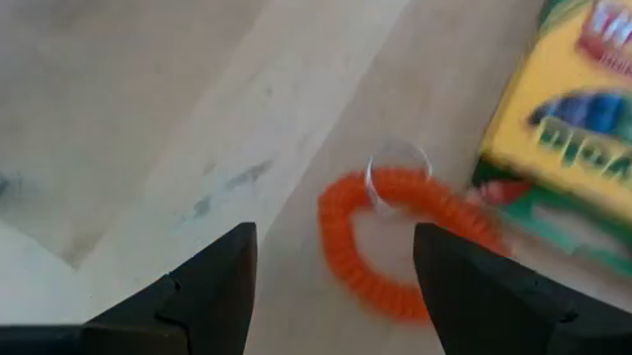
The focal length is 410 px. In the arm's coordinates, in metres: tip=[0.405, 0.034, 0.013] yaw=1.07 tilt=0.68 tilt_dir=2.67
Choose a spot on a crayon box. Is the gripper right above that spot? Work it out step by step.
Crayon box: pixel (610, 98)
Spot straight below the gripper: (333, 247)
Gap right in the picture ≈ 0.089 m
Gap up in the picture ≈ 0.044 m
Picture right, in the arm's axes = (cos(yaw), sin(yaw)) = (cos(1.07), sin(1.07)) = (0.480, 0.877)
Picture up, in the arm's axes = (-sin(yaw), cos(yaw)) = (-0.877, 0.480)
Move = gap right × picture right + gap up × picture up = 0.089 × (0.480, 0.877) + 0.044 × (-0.877, 0.480) = (0.004, 0.099) m
Target = tip + move = (0.405, 0.034) + (0.004, 0.099) = (0.409, 0.133) m
Distance to move = √(0.004² + 0.099²) = 0.099 m
Lined up (within 0.02 m)? 0.099 ≥ 0.02, so no
